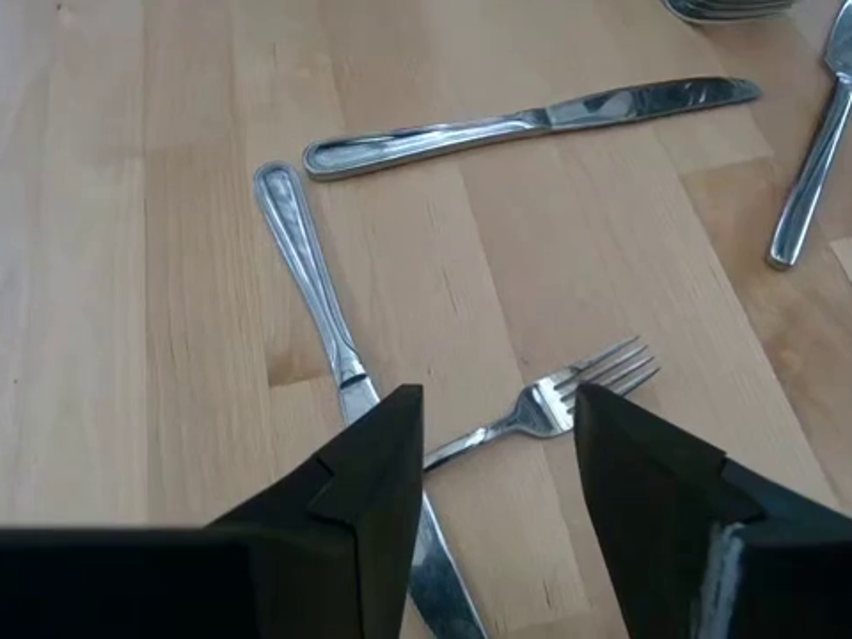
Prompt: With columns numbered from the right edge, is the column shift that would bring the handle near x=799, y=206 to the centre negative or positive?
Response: positive

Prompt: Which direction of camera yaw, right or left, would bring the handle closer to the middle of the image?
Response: right

